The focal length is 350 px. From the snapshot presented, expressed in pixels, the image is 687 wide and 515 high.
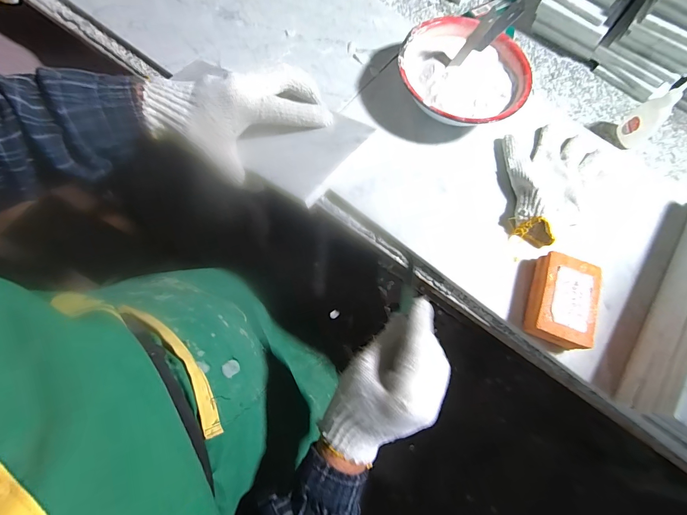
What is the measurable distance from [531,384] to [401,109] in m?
1.031

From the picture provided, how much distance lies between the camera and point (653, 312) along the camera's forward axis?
0.382m

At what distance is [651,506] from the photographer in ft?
3.130

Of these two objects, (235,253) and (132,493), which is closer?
(132,493)

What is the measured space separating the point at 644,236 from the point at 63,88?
626mm

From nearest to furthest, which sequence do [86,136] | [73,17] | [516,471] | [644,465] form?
[86,136] → [73,17] → [644,465] → [516,471]

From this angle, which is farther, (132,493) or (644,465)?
(644,465)

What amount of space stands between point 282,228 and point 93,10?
0.704 meters

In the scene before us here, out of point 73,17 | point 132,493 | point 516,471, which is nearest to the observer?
point 132,493

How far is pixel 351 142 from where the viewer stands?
0.313m

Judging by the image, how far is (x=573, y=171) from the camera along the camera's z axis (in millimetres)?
433

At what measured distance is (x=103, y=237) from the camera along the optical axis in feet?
2.683

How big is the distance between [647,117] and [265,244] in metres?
0.963

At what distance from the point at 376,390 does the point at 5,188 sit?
35.7cm

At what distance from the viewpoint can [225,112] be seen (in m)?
0.308

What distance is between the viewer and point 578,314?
35.8cm

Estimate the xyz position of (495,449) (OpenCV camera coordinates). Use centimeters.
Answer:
(46.2, 58.4, 105.1)

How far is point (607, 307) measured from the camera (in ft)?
1.293

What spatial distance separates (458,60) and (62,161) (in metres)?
0.438

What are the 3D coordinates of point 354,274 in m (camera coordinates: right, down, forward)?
(0.038, 0.060, 1.183)

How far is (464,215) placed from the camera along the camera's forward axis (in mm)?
428

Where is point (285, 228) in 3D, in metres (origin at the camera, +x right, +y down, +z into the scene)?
(-0.189, -0.094, 1.126)
